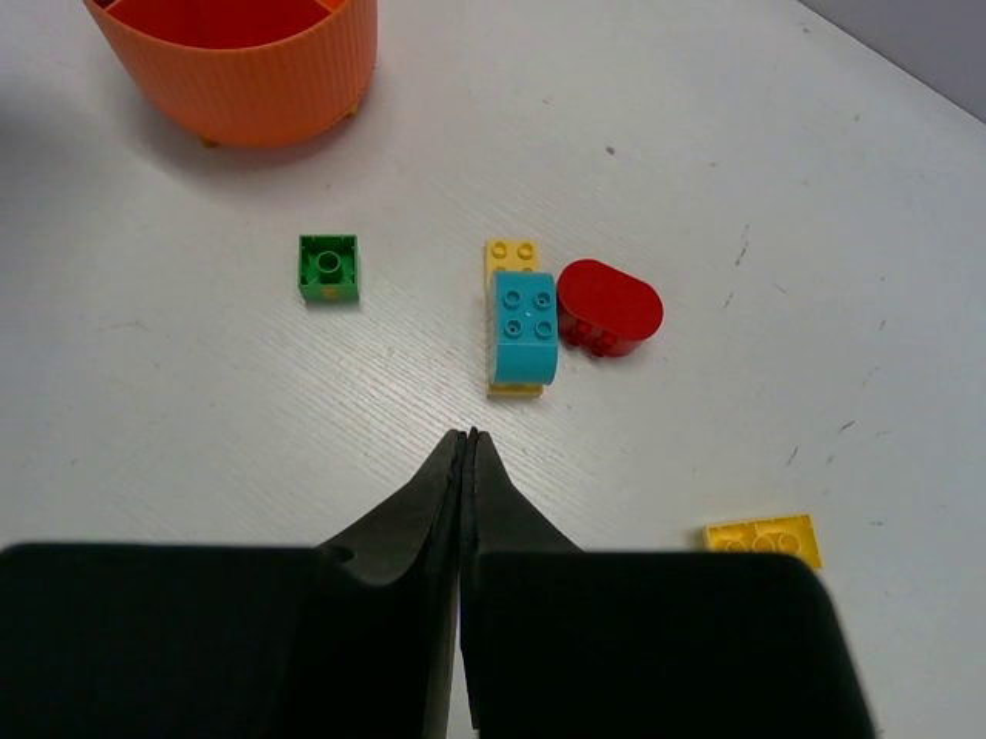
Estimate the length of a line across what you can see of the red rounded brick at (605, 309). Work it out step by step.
True span ≈ 5.0 cm
Endpoints: (587, 349), (623, 271)
Apparent span = sqrt((623 - 587)^2 + (349 - 271)^2) = 86 px
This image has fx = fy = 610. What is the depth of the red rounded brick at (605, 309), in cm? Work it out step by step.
Depth = focal length * true span / apparent span = 610 * 5.0 / 86 = 35.5 cm
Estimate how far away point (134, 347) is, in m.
0.329
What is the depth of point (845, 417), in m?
0.378
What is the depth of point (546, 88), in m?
0.412
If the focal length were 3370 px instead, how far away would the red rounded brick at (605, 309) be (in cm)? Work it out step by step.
Depth = focal length * true span / apparent span = 3370 * 5.0 / 86 = 195.9 cm
